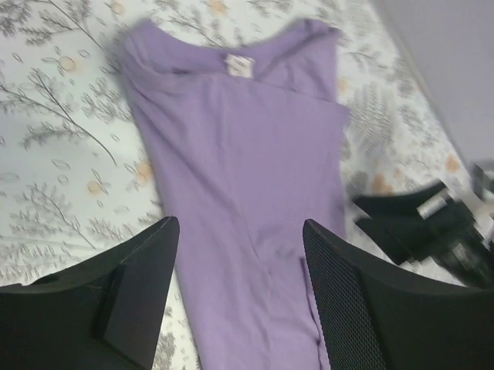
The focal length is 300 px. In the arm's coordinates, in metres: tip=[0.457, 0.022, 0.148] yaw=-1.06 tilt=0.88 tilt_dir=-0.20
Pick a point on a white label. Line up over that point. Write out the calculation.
White label: pixel (241, 65)
Spot straight below the gripper: (140, 176)
Error right in the picture: about 0.104 m
Error up in the picture: about 0.095 m
Picture right, in the arm's axes = (cos(yaw), sin(yaw)) = (cos(-1.06), sin(-1.06)) = (0.489, -0.872)
Picture up, in the arm's axes = (-sin(yaw), cos(yaw)) = (0.872, 0.489)
Move = error right * picture right + error up * picture up = 0.104 * (0.489, -0.872) + 0.095 * (0.872, 0.489) = (0.134, -0.044) m
Target = tip + move = (0.457, 0.022) + (0.134, -0.044) = (0.591, -0.022) m
Distance to move = sqrt(0.134^2 + (-0.044)^2) = 0.141 m
Lined up before moving (within 0.02 m)? 0.141 >= 0.02, so no
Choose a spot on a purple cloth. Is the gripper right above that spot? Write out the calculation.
Purple cloth: pixel (244, 149)
Spot straight below the gripper: (140, 176)
Error right in the picture: about 0.109 m
Error up in the picture: about 0.014 m
Picture right, in the arm's axes = (cos(yaw), sin(yaw)) = (cos(-1.06), sin(-1.06)) = (0.489, -0.872)
Picture up, in the arm's axes = (-sin(yaw), cos(yaw)) = (0.872, 0.489)
Move = error right * picture right + error up * picture up = 0.109 * (0.489, -0.872) + 0.014 * (0.872, 0.489) = (0.066, -0.088) m
Target = tip + move = (0.457, 0.022) + (0.066, -0.088) = (0.523, -0.066) m
Distance to move = sqrt(0.066^2 + (-0.088)^2) = 0.110 m
Lined up (within 0.02 m)? 0.110 >= 0.02, so no
